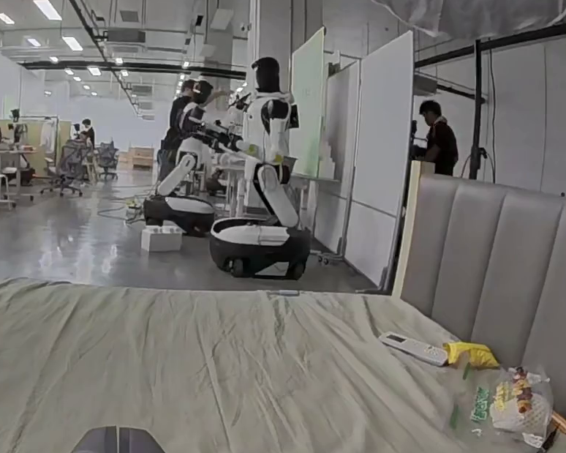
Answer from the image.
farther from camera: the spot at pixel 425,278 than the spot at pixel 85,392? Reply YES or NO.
YES
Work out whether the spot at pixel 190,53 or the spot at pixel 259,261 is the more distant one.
the spot at pixel 190,53
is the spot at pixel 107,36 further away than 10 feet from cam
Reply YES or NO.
YES
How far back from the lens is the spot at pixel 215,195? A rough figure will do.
17 feet
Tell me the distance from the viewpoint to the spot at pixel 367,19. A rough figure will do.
22 feet
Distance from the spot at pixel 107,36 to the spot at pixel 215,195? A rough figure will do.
14 feet
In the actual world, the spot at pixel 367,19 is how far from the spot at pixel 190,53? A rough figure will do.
11 feet
